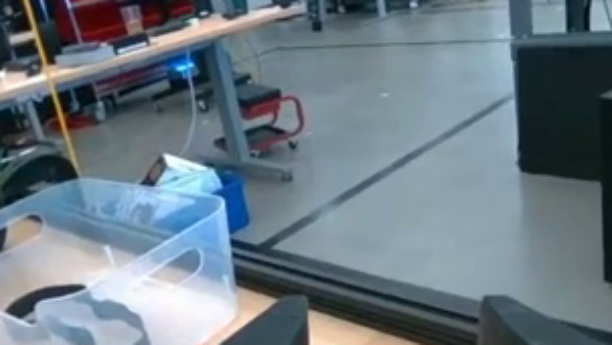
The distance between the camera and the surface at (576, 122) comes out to 2.39 m.
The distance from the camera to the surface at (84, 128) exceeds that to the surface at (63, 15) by 0.62 m.
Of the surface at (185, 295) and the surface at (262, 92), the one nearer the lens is the surface at (185, 295).
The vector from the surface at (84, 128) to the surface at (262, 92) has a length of 1.52 m.
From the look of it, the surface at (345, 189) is 2.85 m from the camera.
